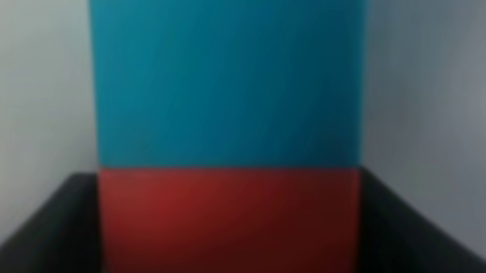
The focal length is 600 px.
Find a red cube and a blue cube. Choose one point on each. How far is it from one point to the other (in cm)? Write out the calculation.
Red cube: at (229, 225), depth ≈ 10.1 cm
Blue cube: at (226, 28), depth ≈ 9.3 cm
Offset in the image plane ≈ 3.3 cm
Depth offset = 10.1 - 9.3 = 0.8 cm
Straight-line distance = √(offset in the image plane² + depth offset²) = √(3.3² + 0.8²) = 3.4 cm
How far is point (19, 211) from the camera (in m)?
0.099
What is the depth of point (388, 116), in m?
0.135
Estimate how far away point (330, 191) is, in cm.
10.1
